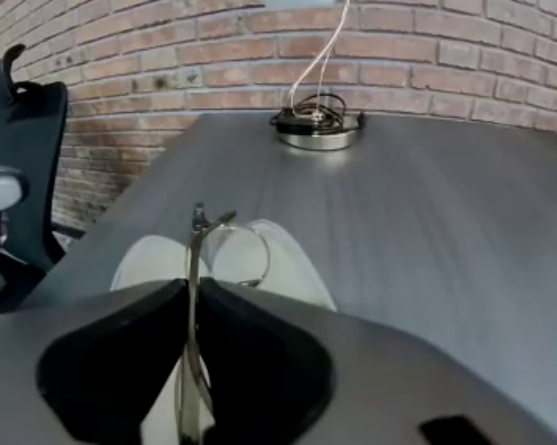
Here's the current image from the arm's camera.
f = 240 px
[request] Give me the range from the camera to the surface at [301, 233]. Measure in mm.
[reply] 264 mm.
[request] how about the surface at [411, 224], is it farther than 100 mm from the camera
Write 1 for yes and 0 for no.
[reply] 1
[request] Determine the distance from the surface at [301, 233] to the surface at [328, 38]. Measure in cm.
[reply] 43.8 cm.
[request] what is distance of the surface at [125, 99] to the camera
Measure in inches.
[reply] 20.9 in.
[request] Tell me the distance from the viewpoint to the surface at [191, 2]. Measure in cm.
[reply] 36.3 cm.
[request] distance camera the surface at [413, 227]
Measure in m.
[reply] 0.277 m.
